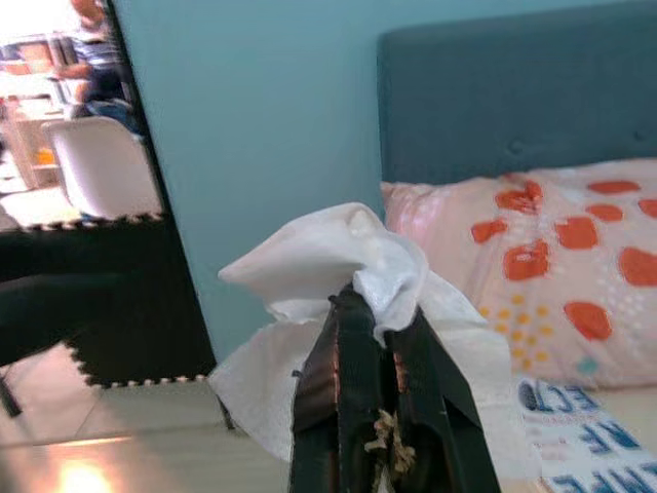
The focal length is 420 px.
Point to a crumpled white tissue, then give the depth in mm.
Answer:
(330, 277), 111 mm

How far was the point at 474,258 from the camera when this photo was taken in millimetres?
597

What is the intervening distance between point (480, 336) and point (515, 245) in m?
0.53

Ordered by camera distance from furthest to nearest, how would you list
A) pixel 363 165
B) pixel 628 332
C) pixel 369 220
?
pixel 363 165 → pixel 628 332 → pixel 369 220

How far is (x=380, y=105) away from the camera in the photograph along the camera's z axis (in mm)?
778

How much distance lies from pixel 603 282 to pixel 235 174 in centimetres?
66.0

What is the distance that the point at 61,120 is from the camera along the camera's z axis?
3.744ft

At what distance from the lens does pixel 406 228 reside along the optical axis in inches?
28.47

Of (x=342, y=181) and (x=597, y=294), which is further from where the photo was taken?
(x=342, y=181)

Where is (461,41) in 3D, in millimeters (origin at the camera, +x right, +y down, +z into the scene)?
(255, -377, 775)

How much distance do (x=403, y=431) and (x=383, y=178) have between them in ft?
2.49

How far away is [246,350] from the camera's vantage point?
0.13 meters

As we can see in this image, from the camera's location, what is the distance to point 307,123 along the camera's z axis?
0.82 m

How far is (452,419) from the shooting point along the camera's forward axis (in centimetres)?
6.9

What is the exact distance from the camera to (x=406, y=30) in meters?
0.78

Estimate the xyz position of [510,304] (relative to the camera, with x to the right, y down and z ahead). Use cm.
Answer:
(24.5, 8.1, 54.8)

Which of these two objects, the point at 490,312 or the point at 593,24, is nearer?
the point at 490,312

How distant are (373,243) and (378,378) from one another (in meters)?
0.05
